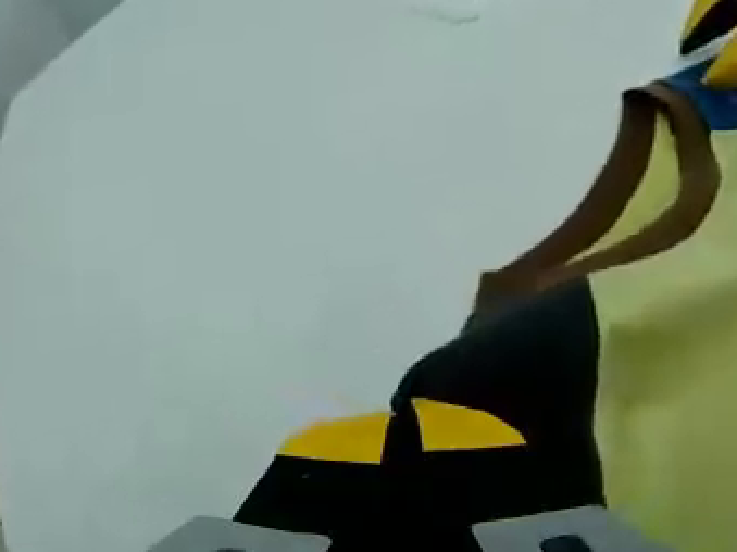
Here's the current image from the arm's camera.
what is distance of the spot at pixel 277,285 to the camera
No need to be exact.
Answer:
20 cm
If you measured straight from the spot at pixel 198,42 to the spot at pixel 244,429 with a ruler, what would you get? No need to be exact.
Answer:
30 cm
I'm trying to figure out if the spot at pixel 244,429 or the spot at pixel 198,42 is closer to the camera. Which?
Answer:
the spot at pixel 244,429
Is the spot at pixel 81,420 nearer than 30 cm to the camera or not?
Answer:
yep
